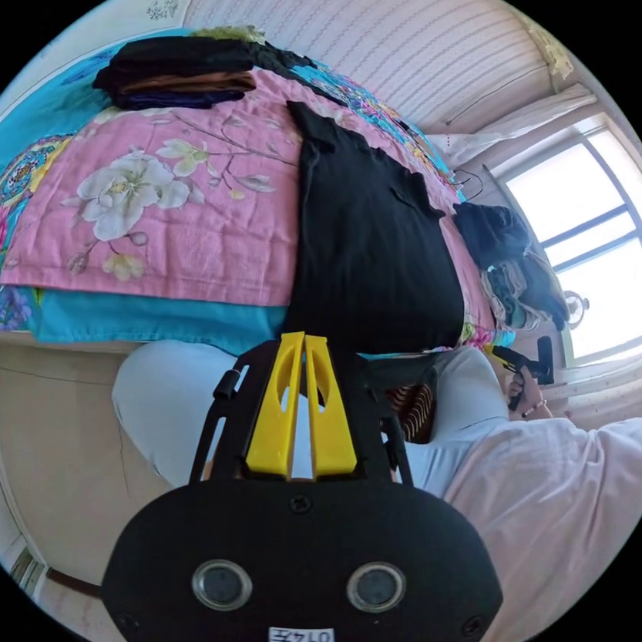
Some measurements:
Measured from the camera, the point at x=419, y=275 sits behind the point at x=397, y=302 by 56 mm.
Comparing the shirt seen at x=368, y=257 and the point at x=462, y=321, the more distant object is the point at x=462, y=321.
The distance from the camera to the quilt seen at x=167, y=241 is 184 mm.
